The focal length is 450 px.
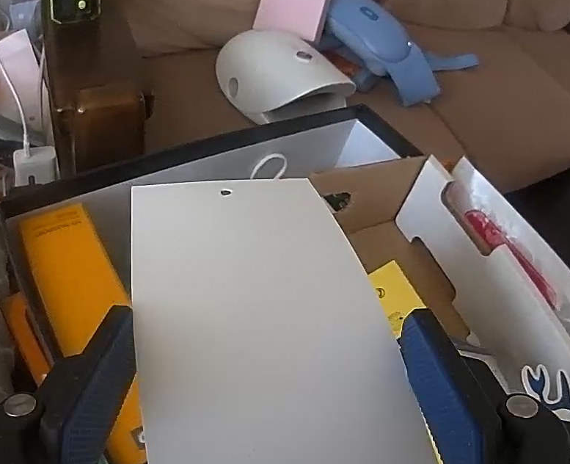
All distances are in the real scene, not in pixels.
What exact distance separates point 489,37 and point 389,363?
4.236 feet

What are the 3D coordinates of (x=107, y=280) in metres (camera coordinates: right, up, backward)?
(-0.081, -0.023, -0.197)

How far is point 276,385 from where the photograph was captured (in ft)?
0.372

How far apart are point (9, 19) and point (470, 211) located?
79.3 centimetres

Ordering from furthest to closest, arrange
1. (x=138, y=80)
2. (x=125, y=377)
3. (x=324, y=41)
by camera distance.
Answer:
(x=324, y=41)
(x=138, y=80)
(x=125, y=377)

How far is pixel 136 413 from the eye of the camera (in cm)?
15.7

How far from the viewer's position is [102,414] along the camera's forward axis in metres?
0.087

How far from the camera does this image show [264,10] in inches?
28.56

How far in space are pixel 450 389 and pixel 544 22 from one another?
1745mm

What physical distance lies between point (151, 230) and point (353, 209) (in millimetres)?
180

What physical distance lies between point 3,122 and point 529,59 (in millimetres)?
1312

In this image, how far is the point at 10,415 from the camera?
6.9cm

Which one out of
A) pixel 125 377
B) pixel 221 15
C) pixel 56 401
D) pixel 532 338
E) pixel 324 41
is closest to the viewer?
pixel 56 401

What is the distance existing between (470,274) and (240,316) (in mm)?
188

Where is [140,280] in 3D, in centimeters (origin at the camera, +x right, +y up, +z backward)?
(-4.3, -1.5, -13.0)

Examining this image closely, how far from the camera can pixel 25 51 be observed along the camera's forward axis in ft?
1.969

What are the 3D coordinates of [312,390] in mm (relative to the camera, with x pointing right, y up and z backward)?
(7, -42, -113)

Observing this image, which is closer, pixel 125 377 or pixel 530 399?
pixel 530 399

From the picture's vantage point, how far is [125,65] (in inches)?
16.46

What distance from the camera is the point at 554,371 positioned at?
0.683 ft

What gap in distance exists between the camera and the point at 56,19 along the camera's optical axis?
0.437m

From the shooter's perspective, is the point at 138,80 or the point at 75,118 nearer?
the point at 75,118
